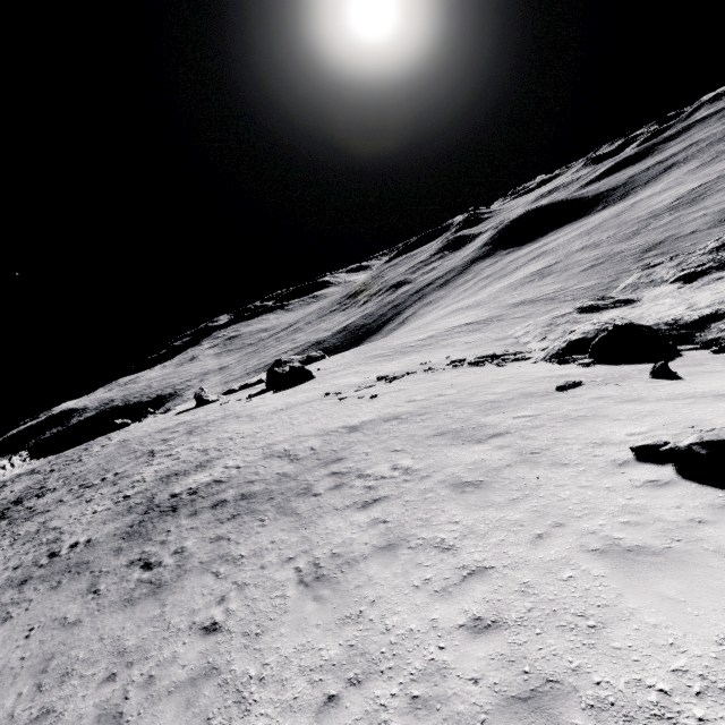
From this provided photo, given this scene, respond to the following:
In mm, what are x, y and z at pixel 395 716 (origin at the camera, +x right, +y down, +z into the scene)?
(403, 4272, 4375)

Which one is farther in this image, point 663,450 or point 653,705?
point 663,450

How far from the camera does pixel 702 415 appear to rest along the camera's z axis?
8062mm

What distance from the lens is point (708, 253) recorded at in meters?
32.1

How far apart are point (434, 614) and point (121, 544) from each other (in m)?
14.1

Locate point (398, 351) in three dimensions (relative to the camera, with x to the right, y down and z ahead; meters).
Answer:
(4.58, -1.38, 46.50)

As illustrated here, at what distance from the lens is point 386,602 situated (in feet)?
21.0

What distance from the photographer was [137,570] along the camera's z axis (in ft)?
38.4

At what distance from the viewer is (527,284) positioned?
65.9 meters

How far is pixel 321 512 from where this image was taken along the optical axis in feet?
34.7

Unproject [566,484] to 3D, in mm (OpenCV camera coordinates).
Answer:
(4277, 2547, 7582)

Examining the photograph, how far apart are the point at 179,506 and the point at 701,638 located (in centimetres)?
1677

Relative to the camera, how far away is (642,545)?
17.2 ft

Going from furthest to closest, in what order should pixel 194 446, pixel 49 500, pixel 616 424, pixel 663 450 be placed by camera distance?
pixel 49 500
pixel 194 446
pixel 616 424
pixel 663 450

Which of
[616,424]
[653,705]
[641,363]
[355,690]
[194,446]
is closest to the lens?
[653,705]

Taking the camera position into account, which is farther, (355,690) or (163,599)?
(163,599)

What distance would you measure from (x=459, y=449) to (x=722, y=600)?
737cm

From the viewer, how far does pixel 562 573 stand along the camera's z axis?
5320mm

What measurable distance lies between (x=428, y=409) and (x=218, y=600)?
36.1 feet

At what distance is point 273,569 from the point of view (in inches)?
347

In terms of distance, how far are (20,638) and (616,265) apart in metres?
65.7

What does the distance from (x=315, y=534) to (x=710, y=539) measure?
25.8 feet
